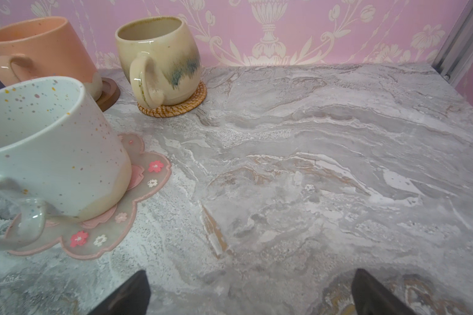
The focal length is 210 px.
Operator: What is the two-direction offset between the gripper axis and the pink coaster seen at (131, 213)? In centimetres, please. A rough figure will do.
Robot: To line the gripper up with the pink coaster seen at (131, 213) in its own frame, it should move 11 cm to the left and 4 cm down.
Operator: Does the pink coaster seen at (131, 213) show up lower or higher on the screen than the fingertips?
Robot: In the photo, the pink coaster seen at (131, 213) appears higher than the fingertips.
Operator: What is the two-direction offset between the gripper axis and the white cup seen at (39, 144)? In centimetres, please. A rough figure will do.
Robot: To center the white cup seen at (39, 144) on the tool axis, the gripper moves 13 cm to the left and 4 cm up.
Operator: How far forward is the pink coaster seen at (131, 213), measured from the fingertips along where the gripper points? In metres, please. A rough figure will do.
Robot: Still 0.10 m.
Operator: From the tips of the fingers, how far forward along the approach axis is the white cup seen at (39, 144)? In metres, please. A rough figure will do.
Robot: About 0.06 m along the axis.
